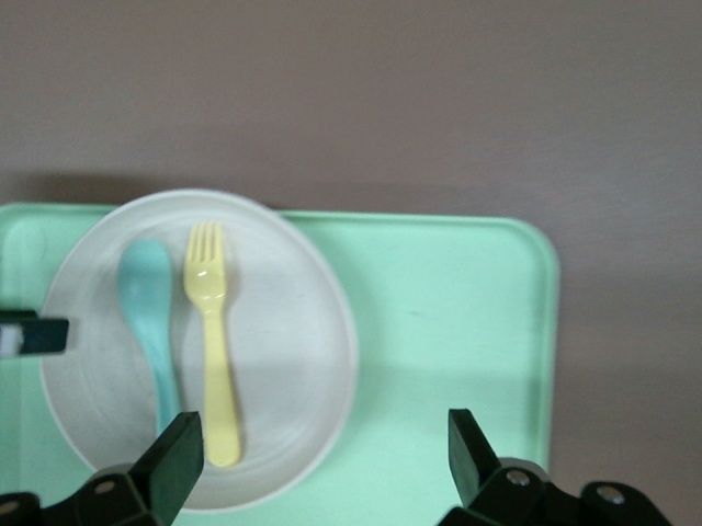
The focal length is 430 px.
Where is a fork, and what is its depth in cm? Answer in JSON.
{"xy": [214, 342], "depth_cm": 27.5}
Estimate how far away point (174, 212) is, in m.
0.263
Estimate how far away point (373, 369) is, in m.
0.277
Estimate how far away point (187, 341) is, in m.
0.280
